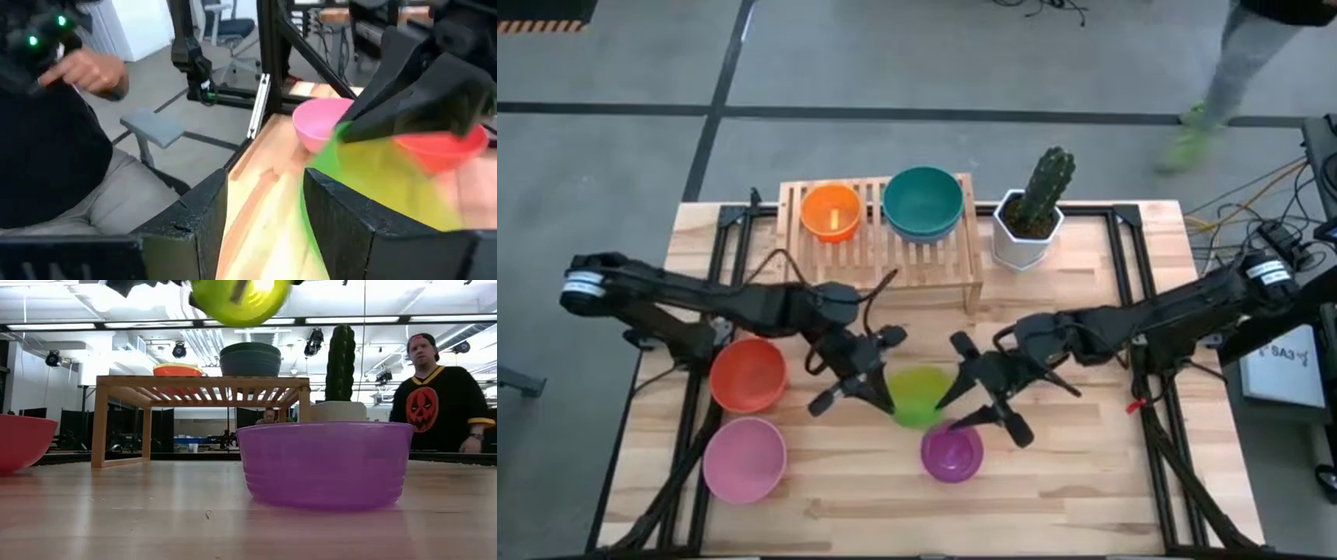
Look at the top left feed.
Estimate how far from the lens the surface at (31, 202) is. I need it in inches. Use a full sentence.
The surface at (31, 202) has a depth from the camera of 23.5 inches.
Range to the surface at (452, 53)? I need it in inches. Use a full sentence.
The distance between the lens and the surface at (452, 53) is 6.3 inches.
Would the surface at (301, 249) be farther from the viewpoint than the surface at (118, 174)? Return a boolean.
False
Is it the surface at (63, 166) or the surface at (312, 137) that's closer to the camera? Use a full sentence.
The nearer to the camera, of the surface at (63, 166) and the surface at (312, 137), is the surface at (312, 137).
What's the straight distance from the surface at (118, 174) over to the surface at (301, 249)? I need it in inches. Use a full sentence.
The 3D distance between the surface at (118, 174) and the surface at (301, 249) comes to 24.0 inches.
